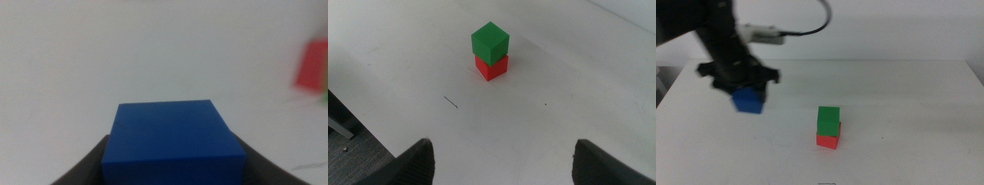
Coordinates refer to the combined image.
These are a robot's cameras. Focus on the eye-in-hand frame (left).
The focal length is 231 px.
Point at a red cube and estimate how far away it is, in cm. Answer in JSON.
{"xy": [311, 64], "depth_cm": 26.2}
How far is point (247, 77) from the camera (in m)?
0.269
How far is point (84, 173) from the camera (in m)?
0.082
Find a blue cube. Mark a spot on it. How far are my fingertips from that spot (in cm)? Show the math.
Where the fingertips would meet: pixel (173, 149), depth ≈ 11.9 cm
Blue cube: pixel (171, 139), depth ≈ 11.6 cm
Ahead = object depth - fingertip depth = 11.6 - 11.9 = -0.3 cm
Right of the fingertips ≈ -0.1 cm
Down from the fingertips ≈ -0.6 cm
Straight-line distance = √(ahead² + right² + down²) = √((-0.3)² + (-0.1)² + (-0.6)²) = 0.7 cm
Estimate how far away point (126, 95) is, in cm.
27.7
